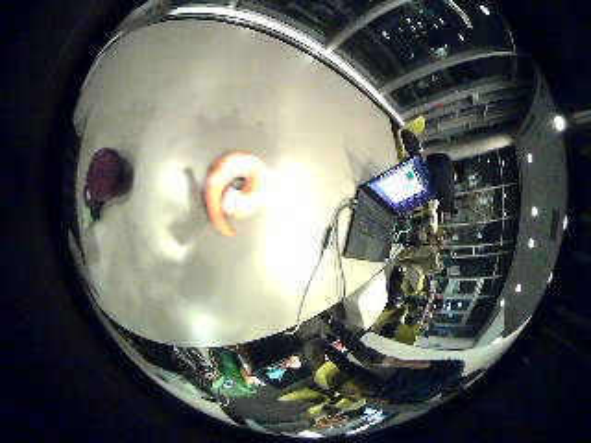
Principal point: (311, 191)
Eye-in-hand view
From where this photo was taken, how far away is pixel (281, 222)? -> 0.30 m.
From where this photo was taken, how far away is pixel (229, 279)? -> 0.21 m.
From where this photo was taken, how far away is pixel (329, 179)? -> 0.42 m.
